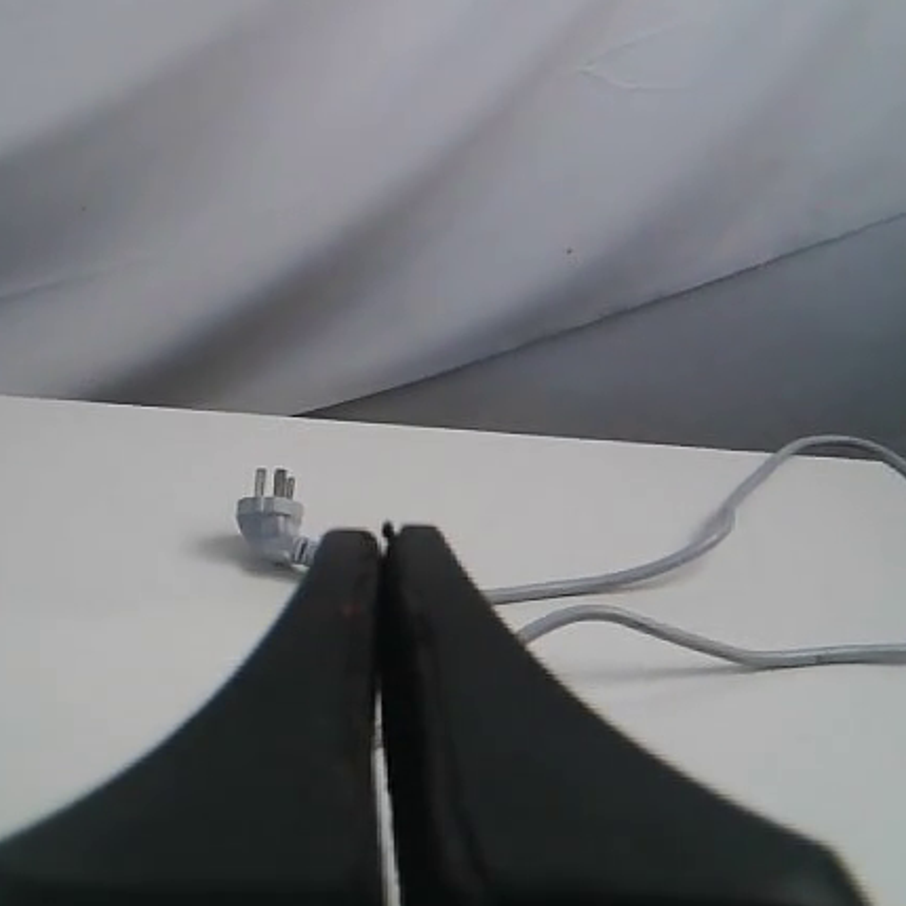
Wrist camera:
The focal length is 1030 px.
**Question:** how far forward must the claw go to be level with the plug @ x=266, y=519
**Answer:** 36.9 cm

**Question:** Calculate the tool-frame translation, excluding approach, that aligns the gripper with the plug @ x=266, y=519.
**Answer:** 5.6 cm to the left, then 18.6 cm down

